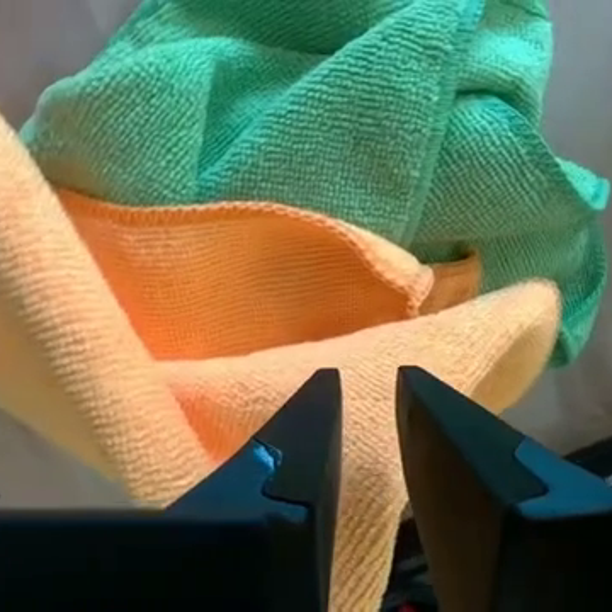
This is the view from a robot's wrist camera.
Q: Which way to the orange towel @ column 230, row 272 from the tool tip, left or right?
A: Left.
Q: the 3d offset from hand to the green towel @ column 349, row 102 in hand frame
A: Left: 0.5 centimetres, up: 5.4 centimetres and forward: 6.6 centimetres.
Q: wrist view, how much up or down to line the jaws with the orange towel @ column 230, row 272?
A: Up: 1.0 centimetres.
